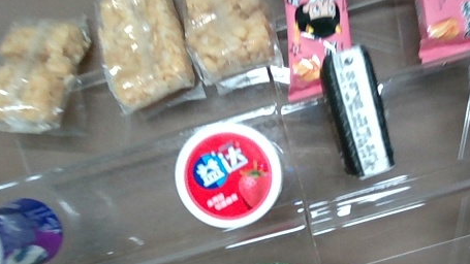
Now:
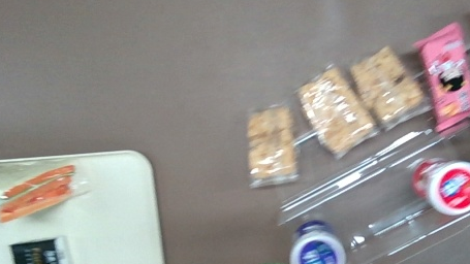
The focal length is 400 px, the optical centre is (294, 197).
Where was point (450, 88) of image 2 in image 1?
[312, 32]
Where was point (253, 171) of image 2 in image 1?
out of view
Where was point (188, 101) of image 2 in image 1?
out of view
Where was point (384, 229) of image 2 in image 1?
[198, 250]
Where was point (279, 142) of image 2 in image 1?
[32, 69]
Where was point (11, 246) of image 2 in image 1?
out of view
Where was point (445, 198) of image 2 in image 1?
[198, 191]
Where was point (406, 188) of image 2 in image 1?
hidden
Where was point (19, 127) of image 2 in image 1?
out of view
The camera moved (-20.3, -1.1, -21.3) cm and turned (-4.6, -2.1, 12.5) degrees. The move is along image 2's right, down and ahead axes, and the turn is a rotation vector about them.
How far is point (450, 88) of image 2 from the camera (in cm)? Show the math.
Same point in image 1: (312, 32)
Lens distortion: small
Without the rotation = (312, 32) rotated by (4.6, 2.1, -12.5) degrees = (286, -8)
Parallax in x = 286 - 450 = -164 px
Pixels from centre = 286 - 294 = -8 px
Depth = (focal length * move right - pixels from centre * move ahead) / parallax = (400 * (-20.3) - (-8) * (-21.3)) / (-164) = (-8120 - 170.4) / (-164) = -8290.4 / (-164) = 50.6 cm
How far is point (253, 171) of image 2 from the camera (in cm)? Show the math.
Same point in image 1: out of view, so can't triangulate
Estimated depth ~ 53.8 cm
